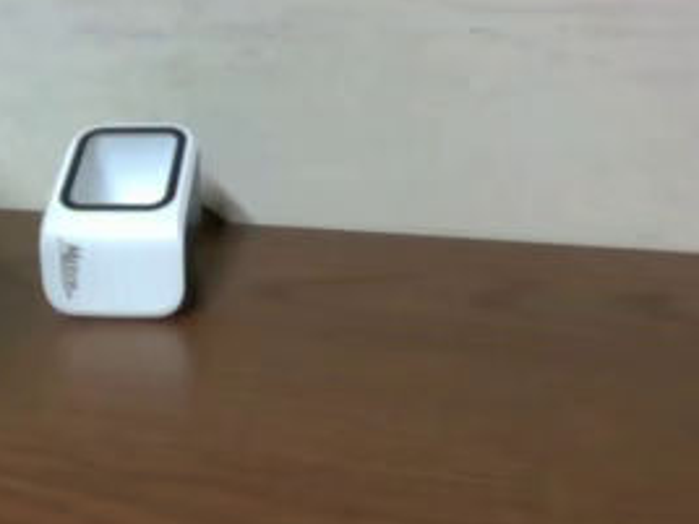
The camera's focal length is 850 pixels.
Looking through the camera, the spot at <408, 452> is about 16 inches away.
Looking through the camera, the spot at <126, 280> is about 19 inches away.
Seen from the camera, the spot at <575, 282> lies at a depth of 22 inches.
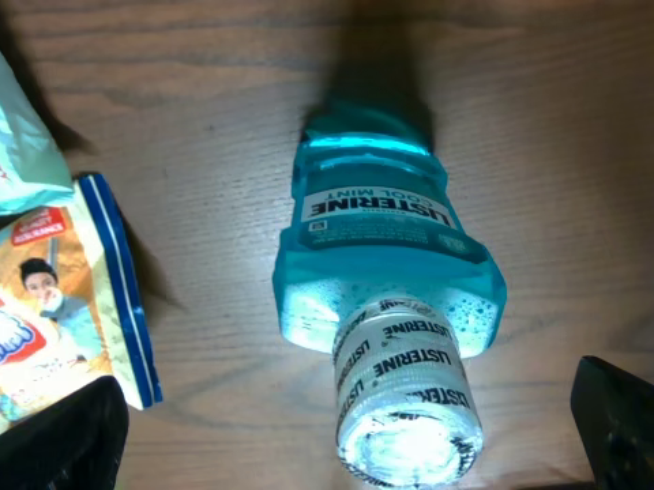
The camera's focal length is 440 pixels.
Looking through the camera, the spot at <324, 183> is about 7 inches away.
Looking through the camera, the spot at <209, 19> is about 8 inches away.
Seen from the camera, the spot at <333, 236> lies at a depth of 5 inches.
